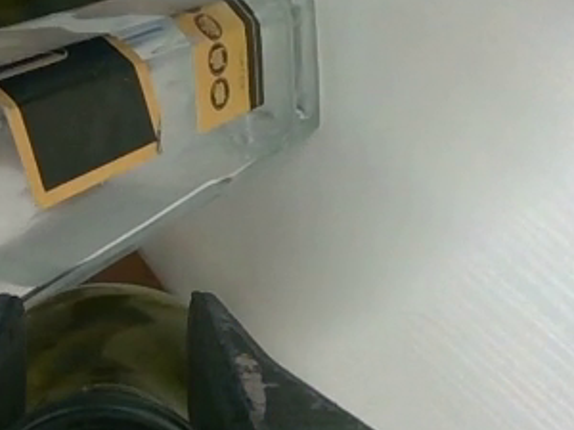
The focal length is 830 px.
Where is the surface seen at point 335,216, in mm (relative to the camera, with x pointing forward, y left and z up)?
(326, -16, -1)

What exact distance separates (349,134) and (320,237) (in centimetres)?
4.6

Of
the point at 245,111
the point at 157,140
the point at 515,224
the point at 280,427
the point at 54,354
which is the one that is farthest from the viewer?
the point at 515,224

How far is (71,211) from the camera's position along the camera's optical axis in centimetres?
20.1

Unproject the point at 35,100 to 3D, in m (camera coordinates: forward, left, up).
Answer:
(0.188, 0.059, 0.027)

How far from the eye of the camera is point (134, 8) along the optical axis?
0.800ft

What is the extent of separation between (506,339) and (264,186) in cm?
10.4

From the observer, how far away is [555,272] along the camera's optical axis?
11.41 inches

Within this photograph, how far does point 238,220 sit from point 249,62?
106 mm

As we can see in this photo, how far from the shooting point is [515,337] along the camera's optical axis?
0.306m

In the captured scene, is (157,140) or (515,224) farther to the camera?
(515,224)

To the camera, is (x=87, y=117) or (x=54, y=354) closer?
(x=54, y=354)

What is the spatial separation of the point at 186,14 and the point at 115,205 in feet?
0.213

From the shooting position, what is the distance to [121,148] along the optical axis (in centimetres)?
21.4

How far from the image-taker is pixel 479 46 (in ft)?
0.898

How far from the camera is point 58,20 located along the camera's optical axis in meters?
0.229

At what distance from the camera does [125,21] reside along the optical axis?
0.745ft

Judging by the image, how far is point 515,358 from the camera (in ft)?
1.015

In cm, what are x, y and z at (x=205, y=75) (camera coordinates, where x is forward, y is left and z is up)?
(24.0, 2.4, 4.1)

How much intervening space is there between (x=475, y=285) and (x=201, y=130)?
12.0 cm

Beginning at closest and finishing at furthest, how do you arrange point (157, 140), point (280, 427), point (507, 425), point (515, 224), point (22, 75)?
1. point (280, 427)
2. point (22, 75)
3. point (157, 140)
4. point (515, 224)
5. point (507, 425)

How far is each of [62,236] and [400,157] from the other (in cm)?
14.1

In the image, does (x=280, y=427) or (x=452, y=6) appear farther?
(x=452, y=6)
